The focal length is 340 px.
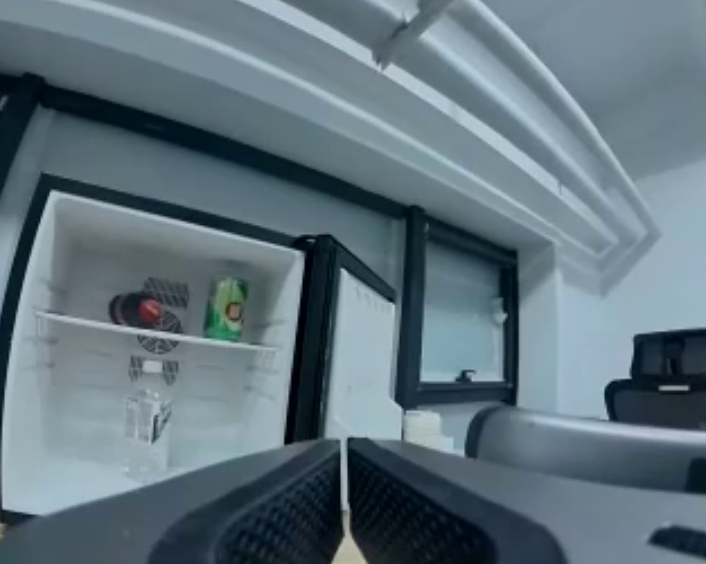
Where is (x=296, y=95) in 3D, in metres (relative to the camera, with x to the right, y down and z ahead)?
(-0.186, -0.628, 1.040)

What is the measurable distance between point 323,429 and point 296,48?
3.728 feet

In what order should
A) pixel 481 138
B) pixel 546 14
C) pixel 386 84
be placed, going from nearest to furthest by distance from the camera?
1. pixel 386 84
2. pixel 481 138
3. pixel 546 14

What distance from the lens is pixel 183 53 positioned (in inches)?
32.47

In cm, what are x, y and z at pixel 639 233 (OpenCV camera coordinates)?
(212.6, -33.0, 211.2)

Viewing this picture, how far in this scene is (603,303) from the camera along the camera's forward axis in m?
2.372

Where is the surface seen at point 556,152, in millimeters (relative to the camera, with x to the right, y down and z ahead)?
(953, -592, 1402)

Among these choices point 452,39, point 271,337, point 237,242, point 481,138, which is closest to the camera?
point 237,242

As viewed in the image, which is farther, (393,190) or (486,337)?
(486,337)

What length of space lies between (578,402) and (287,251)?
219.6cm

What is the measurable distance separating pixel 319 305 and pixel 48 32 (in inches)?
42.49

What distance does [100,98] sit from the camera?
0.894m

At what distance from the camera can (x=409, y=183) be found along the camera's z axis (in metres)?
1.428

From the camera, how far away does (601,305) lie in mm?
2377

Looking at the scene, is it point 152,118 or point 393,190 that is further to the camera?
point 393,190

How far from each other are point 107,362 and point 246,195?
2.847 feet

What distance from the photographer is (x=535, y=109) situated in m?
1.254

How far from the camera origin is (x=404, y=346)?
1.486 metres

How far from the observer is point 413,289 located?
1.539 m

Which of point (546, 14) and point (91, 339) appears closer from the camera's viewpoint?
point (91, 339)

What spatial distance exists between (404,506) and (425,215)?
5.512 feet

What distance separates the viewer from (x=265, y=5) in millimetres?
840

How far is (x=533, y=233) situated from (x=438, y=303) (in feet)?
2.376
